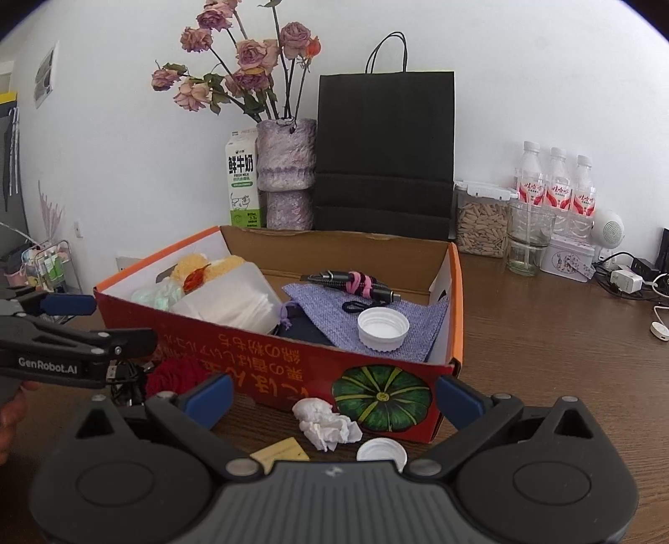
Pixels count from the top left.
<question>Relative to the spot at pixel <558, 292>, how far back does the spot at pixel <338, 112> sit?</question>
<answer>about 109 mm</answer>
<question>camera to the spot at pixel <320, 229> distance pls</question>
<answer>about 599 mm</answer>
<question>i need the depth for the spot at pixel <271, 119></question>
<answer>about 538 mm</answer>
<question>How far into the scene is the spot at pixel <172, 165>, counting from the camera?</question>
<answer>about 791 mm</answer>
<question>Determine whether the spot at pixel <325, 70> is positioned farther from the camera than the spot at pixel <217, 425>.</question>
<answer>yes</answer>
